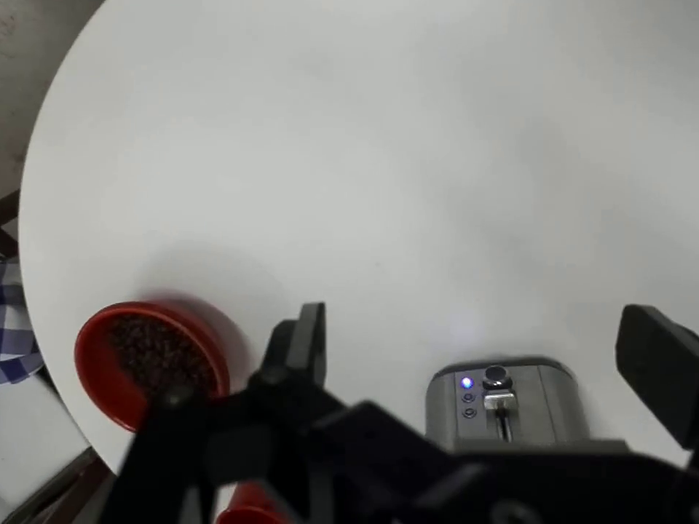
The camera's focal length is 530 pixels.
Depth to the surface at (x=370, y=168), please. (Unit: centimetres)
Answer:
About 47.8 cm.
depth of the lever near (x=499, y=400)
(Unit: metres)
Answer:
About 0.476 m.
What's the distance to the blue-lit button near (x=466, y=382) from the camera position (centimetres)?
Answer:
About 51.6 cm.
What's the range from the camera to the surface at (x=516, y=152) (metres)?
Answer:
About 0.447 m.
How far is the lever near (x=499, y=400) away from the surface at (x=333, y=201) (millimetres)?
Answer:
About 236 mm.
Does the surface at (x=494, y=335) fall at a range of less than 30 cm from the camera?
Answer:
No.
